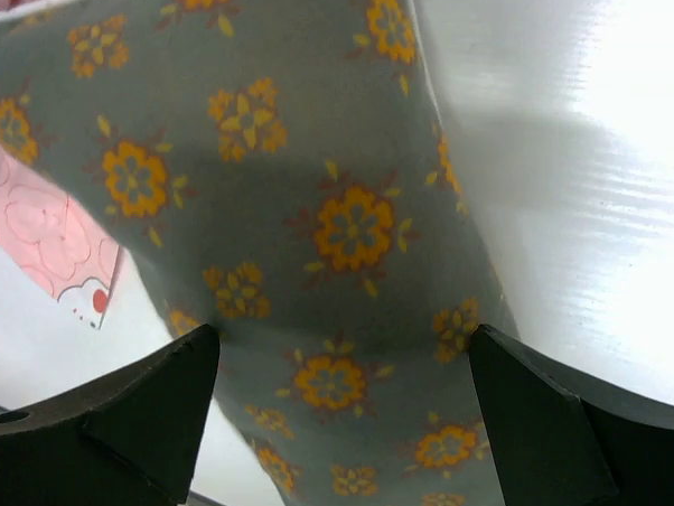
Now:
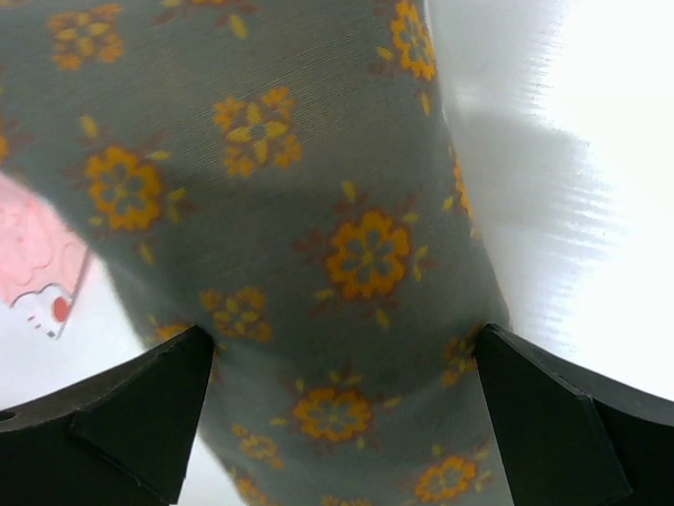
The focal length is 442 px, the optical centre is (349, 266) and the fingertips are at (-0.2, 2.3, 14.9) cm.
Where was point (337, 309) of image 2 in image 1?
[328, 281]
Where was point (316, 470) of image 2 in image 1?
[322, 437]
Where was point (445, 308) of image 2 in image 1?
[432, 279]
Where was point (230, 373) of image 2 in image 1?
[236, 350]
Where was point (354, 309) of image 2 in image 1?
[343, 280]
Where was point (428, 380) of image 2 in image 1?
[420, 350]
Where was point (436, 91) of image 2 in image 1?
[416, 72]
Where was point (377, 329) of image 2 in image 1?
[367, 299]
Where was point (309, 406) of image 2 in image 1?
[308, 376]
